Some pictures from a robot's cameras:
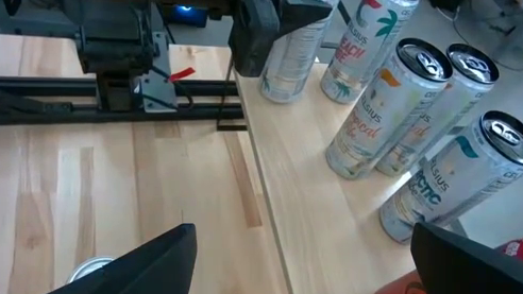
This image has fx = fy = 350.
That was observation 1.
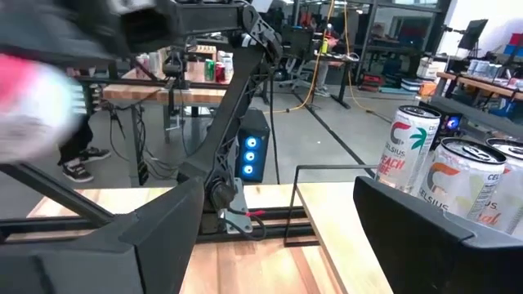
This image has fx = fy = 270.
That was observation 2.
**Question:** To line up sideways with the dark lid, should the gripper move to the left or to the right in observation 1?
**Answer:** Right

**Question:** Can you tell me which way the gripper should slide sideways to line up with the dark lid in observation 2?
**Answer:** Right

